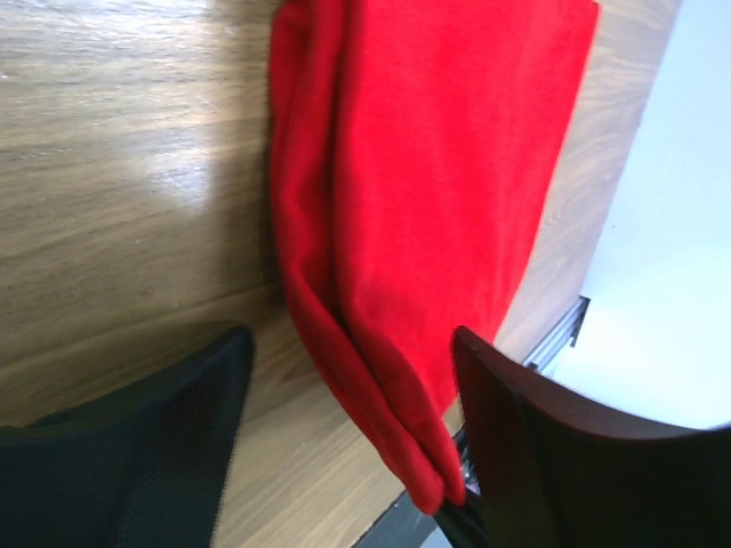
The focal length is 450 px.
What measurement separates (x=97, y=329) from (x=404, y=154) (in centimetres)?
10.0

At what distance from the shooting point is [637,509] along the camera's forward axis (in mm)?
52

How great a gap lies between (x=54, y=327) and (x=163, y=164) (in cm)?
4.5

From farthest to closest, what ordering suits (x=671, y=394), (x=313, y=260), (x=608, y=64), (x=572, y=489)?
(x=671, y=394)
(x=608, y=64)
(x=313, y=260)
(x=572, y=489)

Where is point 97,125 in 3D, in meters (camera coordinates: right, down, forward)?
(-0.058, -0.033, 0.094)

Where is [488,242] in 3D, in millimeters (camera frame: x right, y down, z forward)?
(54, -17, 202)

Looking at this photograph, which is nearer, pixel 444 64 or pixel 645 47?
pixel 444 64

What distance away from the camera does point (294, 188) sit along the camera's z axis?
126 mm

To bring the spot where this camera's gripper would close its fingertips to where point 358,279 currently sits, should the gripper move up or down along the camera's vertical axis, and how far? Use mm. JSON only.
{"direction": "up", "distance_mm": 19}

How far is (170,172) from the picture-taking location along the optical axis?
0.362 ft

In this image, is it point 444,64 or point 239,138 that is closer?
point 239,138

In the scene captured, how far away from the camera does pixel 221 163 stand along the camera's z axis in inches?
4.74

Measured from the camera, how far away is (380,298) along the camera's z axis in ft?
0.502

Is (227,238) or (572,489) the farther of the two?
(227,238)

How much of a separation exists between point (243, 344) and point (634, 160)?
0.617 metres

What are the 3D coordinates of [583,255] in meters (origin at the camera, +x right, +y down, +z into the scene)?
(0.278, -0.032, 0.577)

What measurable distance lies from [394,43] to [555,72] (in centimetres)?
13.5

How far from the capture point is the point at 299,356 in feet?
0.591

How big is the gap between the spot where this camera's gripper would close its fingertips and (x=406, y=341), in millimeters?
31

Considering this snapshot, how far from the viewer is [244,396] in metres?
0.140

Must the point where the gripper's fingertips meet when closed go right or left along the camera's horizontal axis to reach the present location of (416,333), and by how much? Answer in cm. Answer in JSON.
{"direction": "right", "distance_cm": 2.5}

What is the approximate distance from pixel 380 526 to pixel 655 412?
0.569m

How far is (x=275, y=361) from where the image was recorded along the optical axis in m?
0.169

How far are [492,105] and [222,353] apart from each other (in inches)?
5.34

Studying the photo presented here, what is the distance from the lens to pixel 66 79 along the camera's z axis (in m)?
0.087

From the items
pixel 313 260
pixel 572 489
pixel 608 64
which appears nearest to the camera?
pixel 572 489

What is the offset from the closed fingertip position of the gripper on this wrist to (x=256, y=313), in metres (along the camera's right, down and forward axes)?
(-0.032, -0.007, 0.003)
